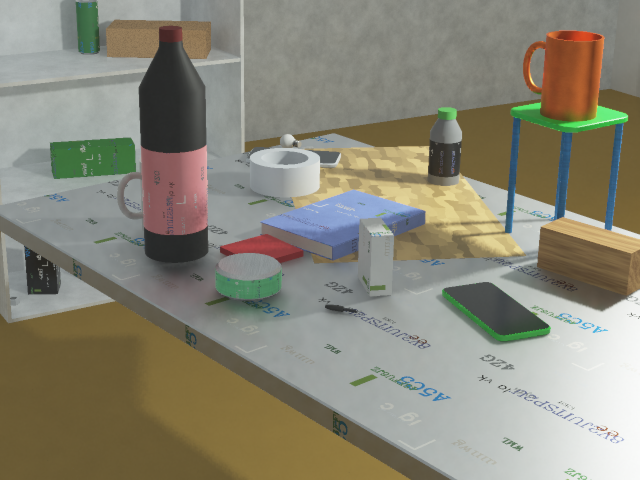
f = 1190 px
Question: The phone @ column 496, row 311: less than 3.2 meters from camera? Yes or no?
Answer: Yes

Question: Quick one: depth of the mug @ column 568, row 74?
Answer: 1.60 meters

Question: What is the direct line distance between the bottle @ column 445, row 149 and pixel column 215, row 142?
Answer: 1.32 meters

Question: Where along the depth axis is the bottle @ column 445, row 149, counting from the camera?
Answer: 1.92 meters

Question: Depth reading at pixel column 308, row 102?
Answer: 4.41 meters

